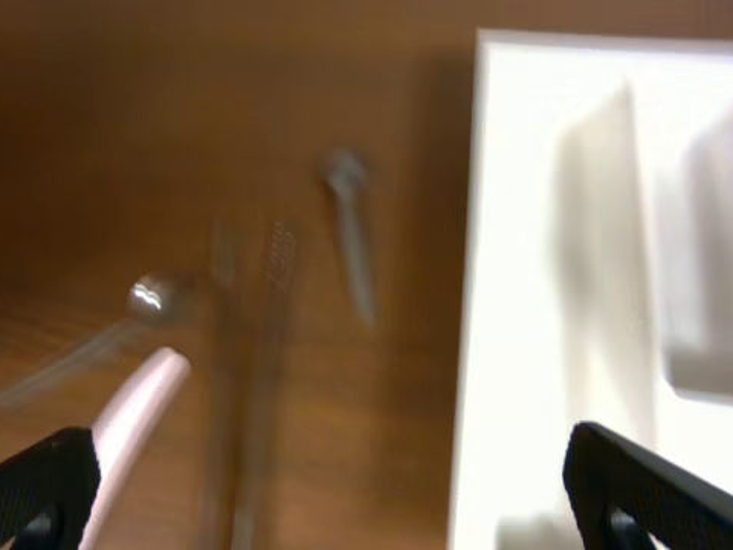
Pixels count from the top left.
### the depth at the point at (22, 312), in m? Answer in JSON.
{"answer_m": 0.313}

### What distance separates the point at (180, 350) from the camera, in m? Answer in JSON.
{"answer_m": 0.301}

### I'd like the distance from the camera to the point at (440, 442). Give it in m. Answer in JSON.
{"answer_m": 0.279}

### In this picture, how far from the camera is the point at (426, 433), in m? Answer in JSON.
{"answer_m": 0.282}

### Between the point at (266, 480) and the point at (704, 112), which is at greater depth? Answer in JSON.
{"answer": "point at (704, 112)"}

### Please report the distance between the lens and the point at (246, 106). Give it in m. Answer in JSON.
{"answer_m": 0.371}

